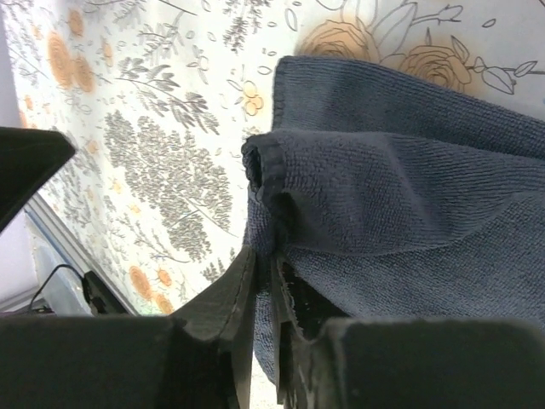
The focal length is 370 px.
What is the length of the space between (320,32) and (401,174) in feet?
0.24

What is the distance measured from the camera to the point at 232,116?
209 mm

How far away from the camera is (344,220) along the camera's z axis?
13.7 cm

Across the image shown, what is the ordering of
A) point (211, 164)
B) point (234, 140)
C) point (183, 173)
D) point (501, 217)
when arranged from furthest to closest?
point (183, 173)
point (211, 164)
point (234, 140)
point (501, 217)

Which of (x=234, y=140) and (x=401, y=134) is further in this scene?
(x=234, y=140)

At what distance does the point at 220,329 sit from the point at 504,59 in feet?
0.41

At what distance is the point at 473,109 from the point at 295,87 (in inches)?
2.95

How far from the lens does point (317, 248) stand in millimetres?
148

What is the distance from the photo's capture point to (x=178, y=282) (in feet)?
1.05

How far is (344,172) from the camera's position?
0.13 m

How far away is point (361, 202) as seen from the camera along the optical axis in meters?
0.14

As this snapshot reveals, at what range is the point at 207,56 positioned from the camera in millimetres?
207

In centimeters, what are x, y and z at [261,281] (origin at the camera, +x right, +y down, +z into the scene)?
(-0.4, 2.8, 13.3)

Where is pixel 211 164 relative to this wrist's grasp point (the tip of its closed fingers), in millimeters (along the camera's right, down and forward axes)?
(-35, -45, 88)

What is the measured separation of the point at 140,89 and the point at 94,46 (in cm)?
6.2

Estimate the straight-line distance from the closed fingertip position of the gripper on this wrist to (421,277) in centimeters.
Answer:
6.7

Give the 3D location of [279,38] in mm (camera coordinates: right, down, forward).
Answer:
(3, -78, 173)

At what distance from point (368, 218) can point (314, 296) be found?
56mm

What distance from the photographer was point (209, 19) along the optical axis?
0.643 ft

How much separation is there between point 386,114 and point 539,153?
53mm

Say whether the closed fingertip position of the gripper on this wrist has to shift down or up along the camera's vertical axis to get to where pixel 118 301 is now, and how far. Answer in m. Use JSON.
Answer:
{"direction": "down", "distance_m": 0.097}

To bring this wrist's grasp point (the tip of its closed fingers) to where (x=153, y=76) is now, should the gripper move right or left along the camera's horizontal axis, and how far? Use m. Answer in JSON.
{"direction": "left", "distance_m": 0.075}

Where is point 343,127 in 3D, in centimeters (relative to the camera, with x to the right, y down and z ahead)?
(3.1, -3.4, 16.2)

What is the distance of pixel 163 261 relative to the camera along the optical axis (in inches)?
12.86

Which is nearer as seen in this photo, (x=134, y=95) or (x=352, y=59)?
(x=352, y=59)

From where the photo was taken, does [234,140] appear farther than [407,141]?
Yes

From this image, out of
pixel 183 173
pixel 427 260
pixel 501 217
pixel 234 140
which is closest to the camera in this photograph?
pixel 501 217
